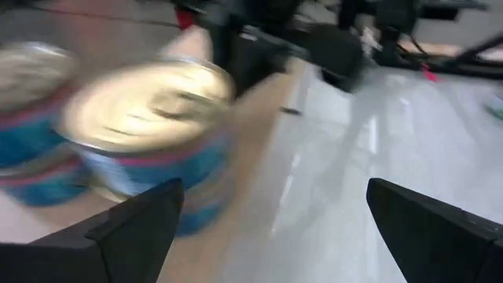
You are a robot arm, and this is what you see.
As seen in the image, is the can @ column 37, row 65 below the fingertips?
no
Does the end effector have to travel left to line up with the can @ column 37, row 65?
yes
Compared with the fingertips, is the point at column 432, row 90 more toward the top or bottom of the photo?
top
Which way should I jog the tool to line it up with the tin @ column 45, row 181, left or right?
left
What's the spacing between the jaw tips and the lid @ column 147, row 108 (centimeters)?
8.2
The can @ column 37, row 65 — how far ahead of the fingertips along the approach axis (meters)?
0.073
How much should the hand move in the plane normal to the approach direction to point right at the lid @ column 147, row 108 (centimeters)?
6.8 to the left, 2.7 up
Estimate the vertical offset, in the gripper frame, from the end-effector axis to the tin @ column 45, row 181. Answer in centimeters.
2.5 down
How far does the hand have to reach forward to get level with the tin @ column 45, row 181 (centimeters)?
5.3
